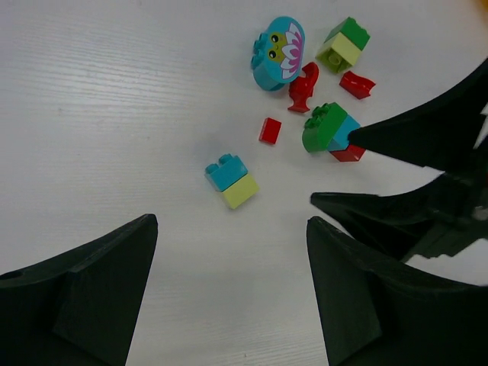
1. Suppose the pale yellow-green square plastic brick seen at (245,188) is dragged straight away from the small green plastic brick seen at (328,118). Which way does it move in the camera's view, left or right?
left
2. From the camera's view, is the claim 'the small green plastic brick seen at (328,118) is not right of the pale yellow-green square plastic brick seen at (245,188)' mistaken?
yes
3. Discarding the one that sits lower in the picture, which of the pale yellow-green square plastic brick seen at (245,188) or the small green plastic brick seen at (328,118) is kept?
the small green plastic brick
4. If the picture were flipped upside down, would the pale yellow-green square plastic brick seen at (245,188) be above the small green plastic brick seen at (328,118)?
yes
